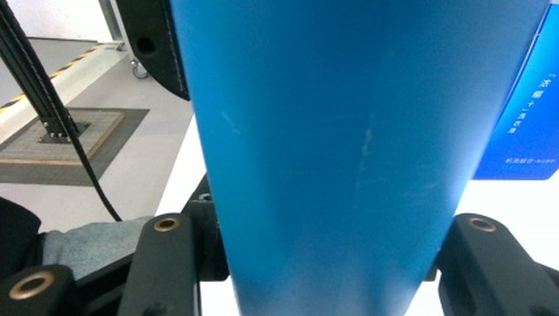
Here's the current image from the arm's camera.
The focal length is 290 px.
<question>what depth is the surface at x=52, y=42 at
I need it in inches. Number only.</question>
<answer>99.9</answer>
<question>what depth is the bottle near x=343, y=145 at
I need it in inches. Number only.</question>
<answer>1.8</answer>
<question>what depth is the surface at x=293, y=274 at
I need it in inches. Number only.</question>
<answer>2.6</answer>
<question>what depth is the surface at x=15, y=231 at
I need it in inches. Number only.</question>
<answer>11.8</answer>
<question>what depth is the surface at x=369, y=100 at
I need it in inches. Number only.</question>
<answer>1.6</answer>
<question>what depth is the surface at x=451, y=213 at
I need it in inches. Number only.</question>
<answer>2.4</answer>
